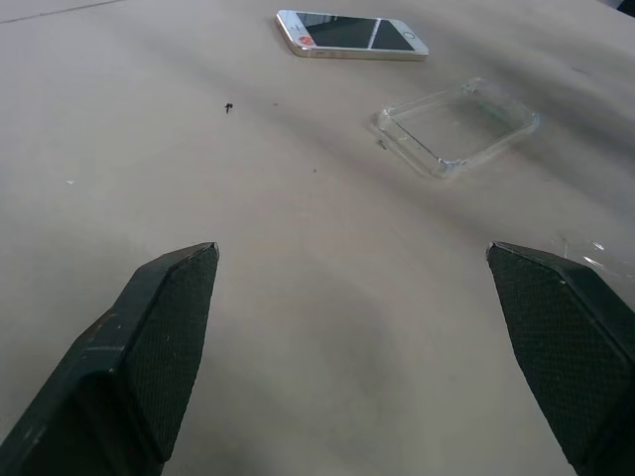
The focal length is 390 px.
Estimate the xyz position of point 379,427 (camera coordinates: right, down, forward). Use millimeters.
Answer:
(19, 58, 121)

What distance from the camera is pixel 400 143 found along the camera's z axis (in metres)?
0.231

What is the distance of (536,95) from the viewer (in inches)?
12.16

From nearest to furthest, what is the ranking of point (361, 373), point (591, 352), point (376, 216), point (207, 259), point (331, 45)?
point (591, 352), point (207, 259), point (361, 373), point (376, 216), point (331, 45)

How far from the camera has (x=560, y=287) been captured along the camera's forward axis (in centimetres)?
7.2

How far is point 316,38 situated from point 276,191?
15.4cm

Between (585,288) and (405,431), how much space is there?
75 millimetres

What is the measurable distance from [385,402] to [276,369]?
0.036m

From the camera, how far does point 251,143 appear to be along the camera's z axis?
0.200 meters

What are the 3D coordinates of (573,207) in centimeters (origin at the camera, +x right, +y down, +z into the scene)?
(14.9, -1.9, 22.5)

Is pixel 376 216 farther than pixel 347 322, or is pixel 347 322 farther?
pixel 376 216

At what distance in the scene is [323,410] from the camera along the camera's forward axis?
12.1 cm

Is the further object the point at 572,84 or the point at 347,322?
the point at 572,84

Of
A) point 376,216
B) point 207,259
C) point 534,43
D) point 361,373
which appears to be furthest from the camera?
point 534,43

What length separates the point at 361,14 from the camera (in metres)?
0.325

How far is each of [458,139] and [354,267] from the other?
137 mm

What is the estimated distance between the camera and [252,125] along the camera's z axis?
209mm

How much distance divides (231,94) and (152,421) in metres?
0.197

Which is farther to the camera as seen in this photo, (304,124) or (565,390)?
(304,124)

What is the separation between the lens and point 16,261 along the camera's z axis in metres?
0.126

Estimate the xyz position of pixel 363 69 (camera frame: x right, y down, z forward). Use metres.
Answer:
(0.033, -0.122, 0.279)

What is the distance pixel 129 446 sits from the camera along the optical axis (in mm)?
61

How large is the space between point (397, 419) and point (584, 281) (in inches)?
2.90
